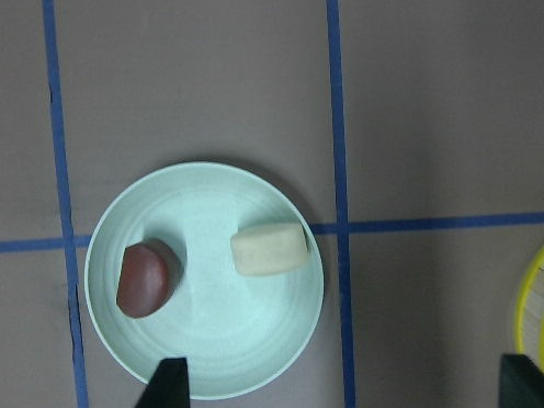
Of pixel x=383, y=80 and pixel x=26, y=405, the one nearer the lens is pixel x=383, y=80.
Pixel x=222, y=90 lies at roughly 44 cm from the camera.
Pixel x=350, y=386 and pixel x=521, y=68 sit about 32 cm from each other.
